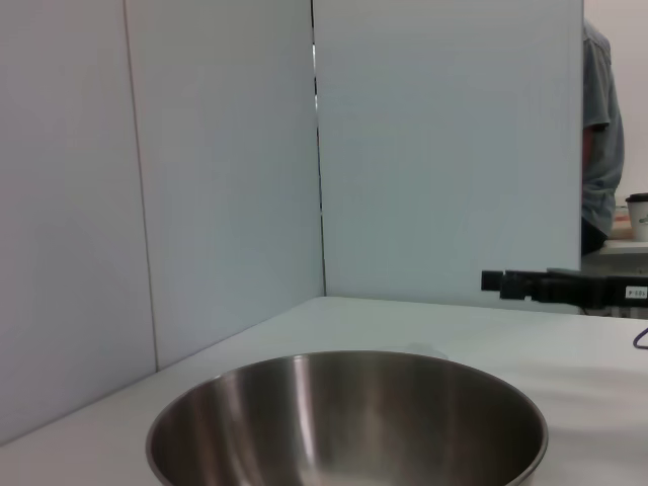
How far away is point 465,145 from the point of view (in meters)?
0.913

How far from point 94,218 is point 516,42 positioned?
1.990ft

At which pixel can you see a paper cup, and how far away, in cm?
(638, 215), 159.6 cm

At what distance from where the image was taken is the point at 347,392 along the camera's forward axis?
0.446 m

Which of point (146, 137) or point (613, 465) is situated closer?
point (613, 465)

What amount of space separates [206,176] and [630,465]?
551 millimetres

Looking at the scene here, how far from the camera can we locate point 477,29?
88.1 centimetres

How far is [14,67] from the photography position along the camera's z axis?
0.545 metres

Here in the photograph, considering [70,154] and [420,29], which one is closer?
[70,154]

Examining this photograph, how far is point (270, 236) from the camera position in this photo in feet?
2.999

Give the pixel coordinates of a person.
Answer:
[599,132]

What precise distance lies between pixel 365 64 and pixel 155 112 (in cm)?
40.0

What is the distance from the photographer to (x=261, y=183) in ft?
2.919

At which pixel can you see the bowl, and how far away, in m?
(344,421), 0.443 m

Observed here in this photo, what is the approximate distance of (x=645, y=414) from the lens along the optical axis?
0.532m

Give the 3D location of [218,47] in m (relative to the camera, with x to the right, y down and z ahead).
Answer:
(-0.127, -0.255, 0.795)

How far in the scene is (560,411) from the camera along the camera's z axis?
1.793 feet

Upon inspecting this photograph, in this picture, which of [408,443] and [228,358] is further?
[228,358]

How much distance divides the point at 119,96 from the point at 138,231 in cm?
14.4

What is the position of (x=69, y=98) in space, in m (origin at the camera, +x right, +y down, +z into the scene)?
(-0.237, -0.141, 0.596)
